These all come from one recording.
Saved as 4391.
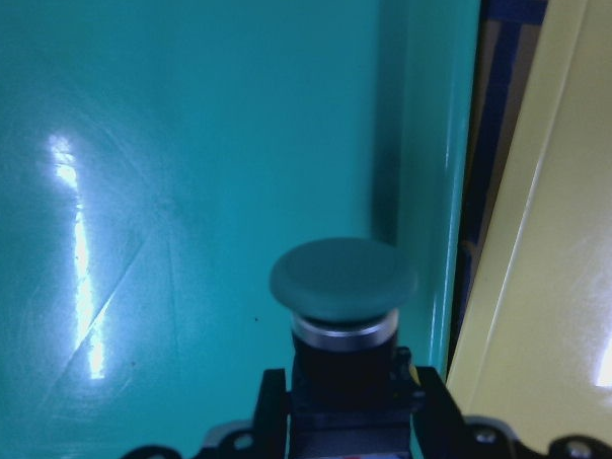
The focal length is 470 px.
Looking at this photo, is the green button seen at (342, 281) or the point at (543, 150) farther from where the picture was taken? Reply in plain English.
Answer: Of the green button seen at (342, 281) and the point at (543, 150), the more distant from the viewpoint is the point at (543, 150).
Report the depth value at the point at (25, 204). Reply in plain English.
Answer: Measured from the camera, the point at (25, 204) is 8.2 inches away.
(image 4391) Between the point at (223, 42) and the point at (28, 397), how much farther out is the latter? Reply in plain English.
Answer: The additional distance from the camera to the point at (28, 397), beyond the point at (223, 42), is 1.7 inches.
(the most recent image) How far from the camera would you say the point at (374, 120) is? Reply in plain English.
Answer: The distance from the camera to the point at (374, 120) comes out to 8.0 inches.
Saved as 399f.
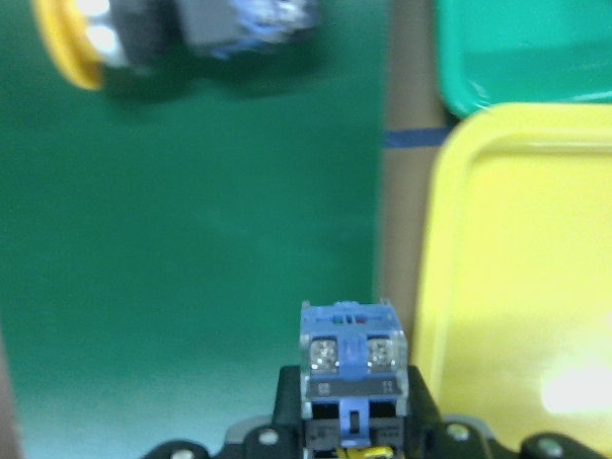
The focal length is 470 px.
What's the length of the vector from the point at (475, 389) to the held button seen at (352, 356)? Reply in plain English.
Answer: The 3D distance between the point at (475, 389) and the held button seen at (352, 356) comes to 7.6 inches.
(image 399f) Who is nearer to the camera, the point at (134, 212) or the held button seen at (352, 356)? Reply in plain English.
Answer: Between the point at (134, 212) and the held button seen at (352, 356), the one closer to the camera is the held button seen at (352, 356).
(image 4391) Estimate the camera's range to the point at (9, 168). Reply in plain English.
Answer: Along the camera's viewing axis, the point at (9, 168) is 8.0 inches out.
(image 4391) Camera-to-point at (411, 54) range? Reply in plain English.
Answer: From where the picture was taken, the point at (411, 54) is about 7.7 inches away.
